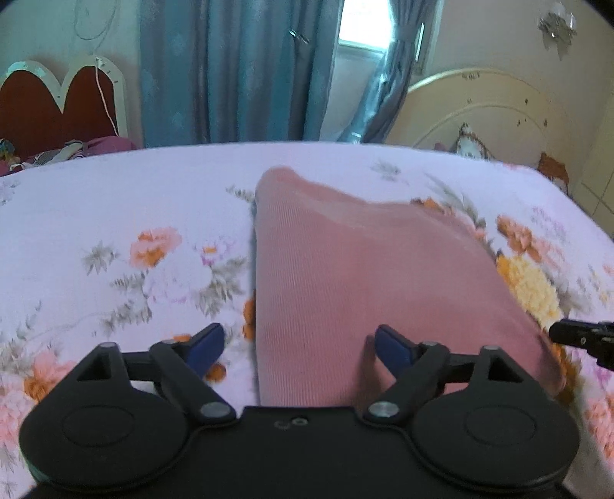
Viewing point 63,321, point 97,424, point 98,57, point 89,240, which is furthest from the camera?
point 98,57

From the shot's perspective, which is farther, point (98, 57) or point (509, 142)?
point (509, 142)

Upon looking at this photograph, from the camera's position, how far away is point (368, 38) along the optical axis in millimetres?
1001

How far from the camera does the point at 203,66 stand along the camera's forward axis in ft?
3.119

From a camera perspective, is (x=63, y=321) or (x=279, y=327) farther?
(x=63, y=321)

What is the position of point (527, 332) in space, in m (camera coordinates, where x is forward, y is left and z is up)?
(0.182, -0.195, -0.061)

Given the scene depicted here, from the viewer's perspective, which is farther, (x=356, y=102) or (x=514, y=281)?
(x=356, y=102)

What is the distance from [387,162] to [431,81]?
3.422 ft

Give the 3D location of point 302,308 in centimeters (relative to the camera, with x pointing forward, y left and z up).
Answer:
(17.3, -0.2, -2.9)

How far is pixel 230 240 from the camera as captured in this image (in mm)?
292

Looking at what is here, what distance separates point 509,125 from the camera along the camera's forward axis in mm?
1209

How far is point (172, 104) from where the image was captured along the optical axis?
1.016 m

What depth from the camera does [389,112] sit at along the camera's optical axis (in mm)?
1132

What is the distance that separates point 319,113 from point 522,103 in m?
1.274

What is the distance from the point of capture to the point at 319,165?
441 millimetres

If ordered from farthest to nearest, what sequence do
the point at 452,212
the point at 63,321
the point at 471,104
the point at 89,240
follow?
the point at 471,104, the point at 452,212, the point at 89,240, the point at 63,321

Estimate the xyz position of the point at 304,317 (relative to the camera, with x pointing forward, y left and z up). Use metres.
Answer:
(0.169, -0.003, -0.034)

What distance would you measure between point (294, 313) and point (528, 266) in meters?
0.372

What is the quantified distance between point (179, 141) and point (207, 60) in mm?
392

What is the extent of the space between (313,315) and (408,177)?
373mm

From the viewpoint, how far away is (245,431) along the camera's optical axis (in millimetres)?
55

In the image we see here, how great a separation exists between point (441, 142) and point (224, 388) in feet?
5.115

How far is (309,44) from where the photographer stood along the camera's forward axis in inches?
35.95
